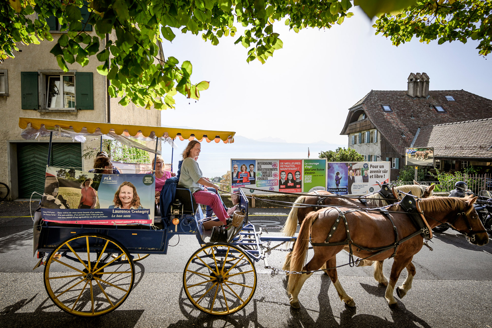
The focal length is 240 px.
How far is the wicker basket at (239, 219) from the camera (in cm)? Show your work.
Endpoints: (237, 210), (237, 227)
True size ≈ 22.5 cm
Size in pixels = 227 − 210 = 17 px
Depth = focal length × true size / size in pixels = 240 × 22.5 / 17 = 317.6 cm
